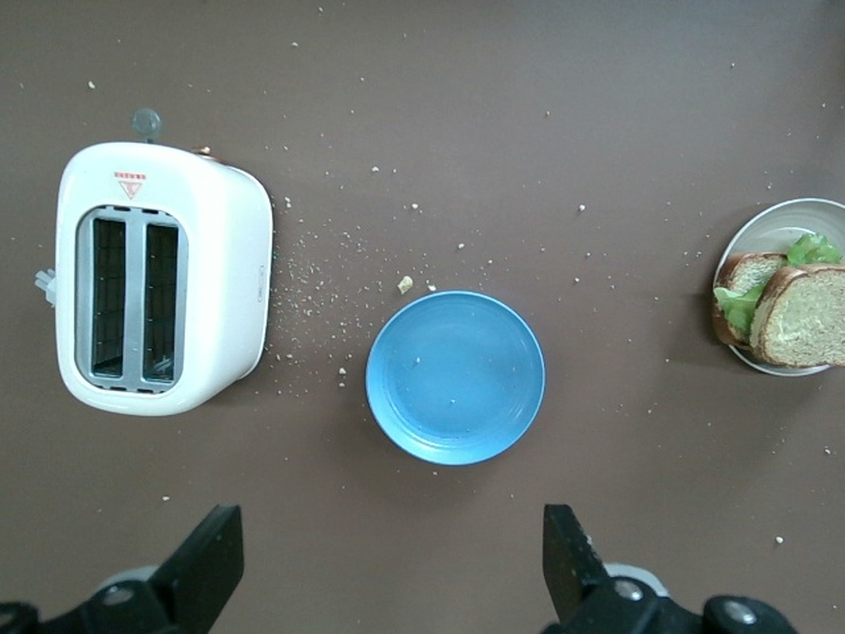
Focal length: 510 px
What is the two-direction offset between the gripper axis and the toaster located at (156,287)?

Left: 21.2 centimeters and up: 6.9 centimeters

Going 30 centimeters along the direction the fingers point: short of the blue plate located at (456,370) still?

Yes

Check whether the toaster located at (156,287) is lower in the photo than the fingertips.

No

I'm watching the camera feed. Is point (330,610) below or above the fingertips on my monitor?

Below

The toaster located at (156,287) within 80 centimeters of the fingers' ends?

Yes

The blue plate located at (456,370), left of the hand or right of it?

right

